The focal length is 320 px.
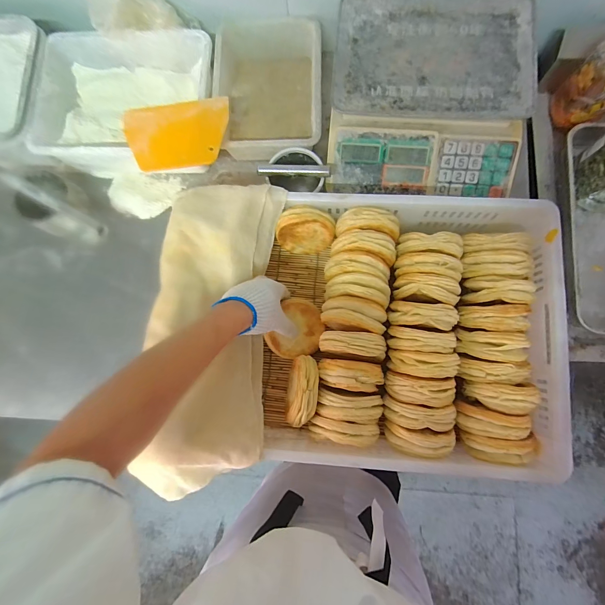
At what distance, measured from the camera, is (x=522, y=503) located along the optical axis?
128.2cm

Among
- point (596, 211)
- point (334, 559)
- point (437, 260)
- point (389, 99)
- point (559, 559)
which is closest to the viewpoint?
point (334, 559)

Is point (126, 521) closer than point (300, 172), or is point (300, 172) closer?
point (126, 521)

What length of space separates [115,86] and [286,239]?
0.571 metres

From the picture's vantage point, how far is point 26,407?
25.61 inches

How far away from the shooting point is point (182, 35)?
67.0cm

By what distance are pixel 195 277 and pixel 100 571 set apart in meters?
0.377

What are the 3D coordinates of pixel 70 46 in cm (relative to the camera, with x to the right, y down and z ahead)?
(-50.0, -55.2, 72.1)

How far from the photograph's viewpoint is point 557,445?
44.6 centimetres

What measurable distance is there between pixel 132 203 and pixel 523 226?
2.490 feet

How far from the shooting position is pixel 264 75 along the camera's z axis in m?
0.704

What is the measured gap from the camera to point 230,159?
703 mm

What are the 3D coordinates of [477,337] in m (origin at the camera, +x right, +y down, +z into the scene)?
(0.276, 0.056, 0.485)

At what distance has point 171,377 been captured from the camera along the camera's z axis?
0.338 m

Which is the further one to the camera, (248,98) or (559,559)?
(559,559)

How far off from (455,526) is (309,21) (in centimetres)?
176.0

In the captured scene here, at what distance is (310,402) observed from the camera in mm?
479

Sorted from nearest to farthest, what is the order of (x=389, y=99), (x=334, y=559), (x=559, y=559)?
1. (x=334, y=559)
2. (x=389, y=99)
3. (x=559, y=559)

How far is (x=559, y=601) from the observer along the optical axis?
4.081 ft

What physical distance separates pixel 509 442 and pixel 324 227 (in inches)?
17.09

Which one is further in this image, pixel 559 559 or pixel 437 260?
pixel 559 559

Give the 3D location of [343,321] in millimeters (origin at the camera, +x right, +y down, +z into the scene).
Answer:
(66, 31, 497)

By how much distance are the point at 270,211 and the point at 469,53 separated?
45.8 centimetres
